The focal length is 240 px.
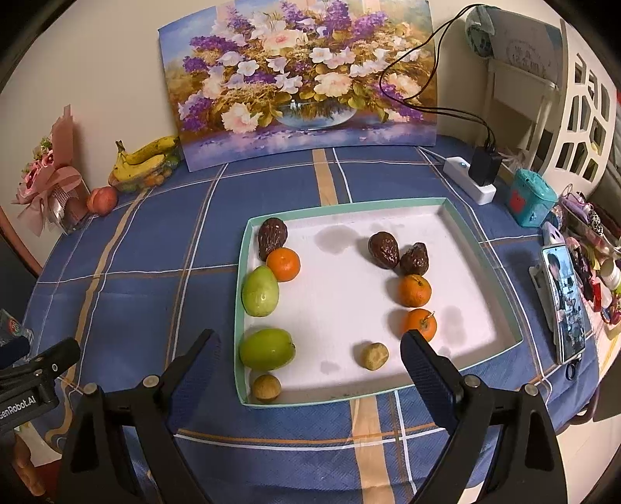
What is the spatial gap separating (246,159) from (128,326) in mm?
404

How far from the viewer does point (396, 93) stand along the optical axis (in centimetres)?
38.2

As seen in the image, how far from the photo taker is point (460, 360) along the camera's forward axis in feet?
0.644

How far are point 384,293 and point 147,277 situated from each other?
33.3cm

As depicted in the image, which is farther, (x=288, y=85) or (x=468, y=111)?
(x=468, y=111)

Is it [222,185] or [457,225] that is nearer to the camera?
[457,225]

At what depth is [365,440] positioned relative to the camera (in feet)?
0.541

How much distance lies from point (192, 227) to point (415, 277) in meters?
0.333

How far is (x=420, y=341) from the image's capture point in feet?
0.300

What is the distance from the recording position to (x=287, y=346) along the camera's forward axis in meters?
0.201

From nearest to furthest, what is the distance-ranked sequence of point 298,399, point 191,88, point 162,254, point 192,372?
point 192,372
point 298,399
point 162,254
point 191,88

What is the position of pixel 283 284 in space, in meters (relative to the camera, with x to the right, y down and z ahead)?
(-0.030, 0.021, 0.273)

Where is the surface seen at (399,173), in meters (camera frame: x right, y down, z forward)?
(0.165, -0.171, 0.393)

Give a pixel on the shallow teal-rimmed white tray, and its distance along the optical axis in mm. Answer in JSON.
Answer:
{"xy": [453, 258], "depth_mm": 272}

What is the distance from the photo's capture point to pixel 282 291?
0.268m

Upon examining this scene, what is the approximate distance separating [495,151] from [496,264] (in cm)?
19.9

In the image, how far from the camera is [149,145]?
16.78 inches

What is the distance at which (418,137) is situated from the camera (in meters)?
0.445
